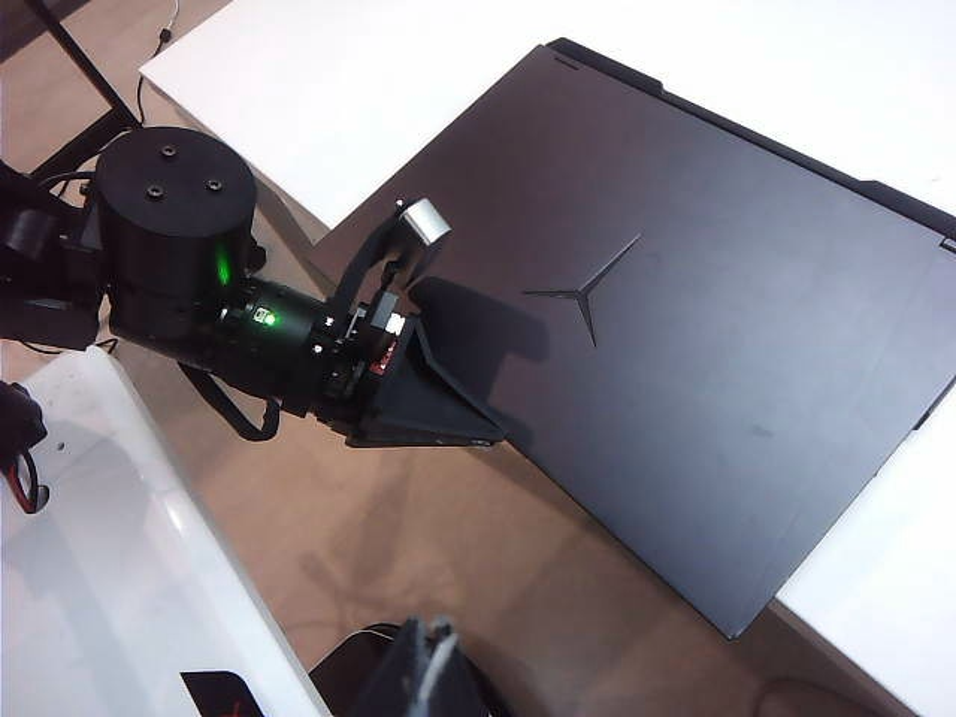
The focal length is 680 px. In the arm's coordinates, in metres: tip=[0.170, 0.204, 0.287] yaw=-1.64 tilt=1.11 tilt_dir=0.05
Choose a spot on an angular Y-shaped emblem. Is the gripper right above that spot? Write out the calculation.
Angular Y-shaped emblem: at (584, 293)
Where the gripper would land: below the image
Gap right in the image ≈ 0.006 m
Gap up in the image ≈ 0.225 m
Image right, in the arm's axes = (cos(yaw), sin(yaw)) = (cos(-1.64), sin(-1.64)) = (-0.069, -0.998)
Image up, in the arm's axes = (-sin(yaw), cos(yaw)) = (0.998, -0.069)
Move = gap right × image right + gap up × image up = 0.006 × (-0.069, -0.998) + 0.225 × (0.998, -0.069) = (0.224, -0.022) m
New position = tip + move = (0.170, 0.204) + (0.224, -0.022) = (0.394, 0.182) m
Length of the move = √(0.224² + (-0.022)²) = 0.225 m
Lined up (within 0.02 m)? 0.225 ≥ 0.02, so no
